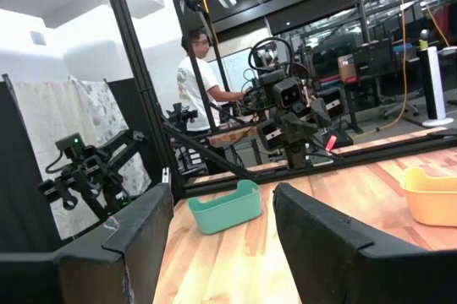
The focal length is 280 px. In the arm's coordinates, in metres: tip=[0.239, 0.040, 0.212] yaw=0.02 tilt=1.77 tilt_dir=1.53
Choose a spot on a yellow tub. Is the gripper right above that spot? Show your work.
Yellow tub: pixel (437, 195)
Going straight down, the gripper lands: below the image
Error right in the image ≈ 0.276 m
Error up in the image ≈ 0.251 m
Image right, in the arm's axes = (cos(yaw), sin(yaw)) = (cos(0.02), sin(0.02)) = (1.000, 0.020)
Image up, in the arm's axes = (-sin(yaw), cos(yaw)) = (-0.020, 1.000)
Move = error right · image right + error up · image up = 0.276 · (1.000, 0.020) + 0.251 · (-0.020, 1.000) = (0.271, 0.257) m
Goal = tip + move = (0.239, 0.040) + (0.271, 0.257) = (0.510, 0.297) m
Length of the move = √(0.271² + 0.257²) = 0.373 m
Lined up (within 0.02 m)? 0.373 ≥ 0.02, so no
